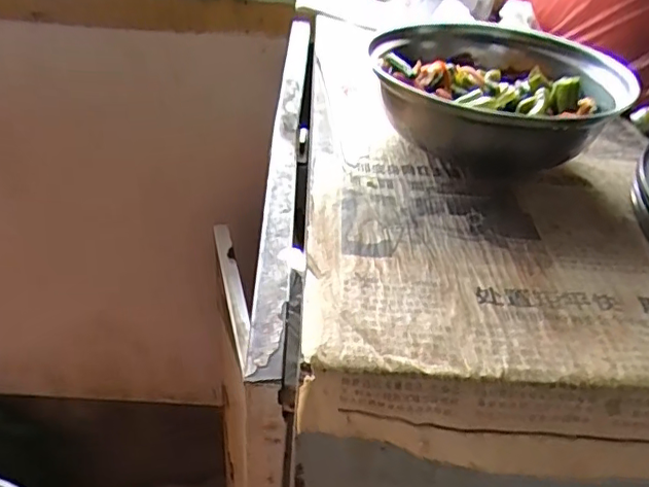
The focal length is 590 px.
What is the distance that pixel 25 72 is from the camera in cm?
59.5

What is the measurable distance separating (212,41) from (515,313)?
51.3cm

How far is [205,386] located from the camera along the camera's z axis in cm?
95.8

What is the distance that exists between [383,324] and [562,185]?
15.6cm

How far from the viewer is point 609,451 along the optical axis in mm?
229

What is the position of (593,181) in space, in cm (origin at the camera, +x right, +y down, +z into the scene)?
(15.3, -3.5, 34.0)

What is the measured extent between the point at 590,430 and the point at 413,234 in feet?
0.367

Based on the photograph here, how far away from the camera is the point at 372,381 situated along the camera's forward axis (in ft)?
0.712

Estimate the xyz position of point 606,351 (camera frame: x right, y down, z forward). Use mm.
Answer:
(110, 42, 233)

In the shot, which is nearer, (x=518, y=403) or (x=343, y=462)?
(x=518, y=403)

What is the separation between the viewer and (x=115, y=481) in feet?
3.424

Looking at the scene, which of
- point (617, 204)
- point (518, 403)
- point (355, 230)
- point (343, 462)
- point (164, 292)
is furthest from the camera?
point (164, 292)

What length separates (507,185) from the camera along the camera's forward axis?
32.4 cm

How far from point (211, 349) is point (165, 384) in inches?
4.65

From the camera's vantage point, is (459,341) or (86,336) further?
(86,336)

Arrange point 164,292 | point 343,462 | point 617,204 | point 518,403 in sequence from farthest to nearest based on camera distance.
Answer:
1. point 164,292
2. point 617,204
3. point 343,462
4. point 518,403

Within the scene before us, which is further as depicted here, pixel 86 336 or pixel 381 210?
pixel 86 336

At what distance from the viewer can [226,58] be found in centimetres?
69.2

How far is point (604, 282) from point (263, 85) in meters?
0.605

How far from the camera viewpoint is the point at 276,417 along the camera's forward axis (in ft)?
0.892

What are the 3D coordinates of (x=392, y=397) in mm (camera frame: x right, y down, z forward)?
(25, 57, 218)

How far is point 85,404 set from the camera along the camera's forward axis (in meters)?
0.984

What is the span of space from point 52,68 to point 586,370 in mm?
538
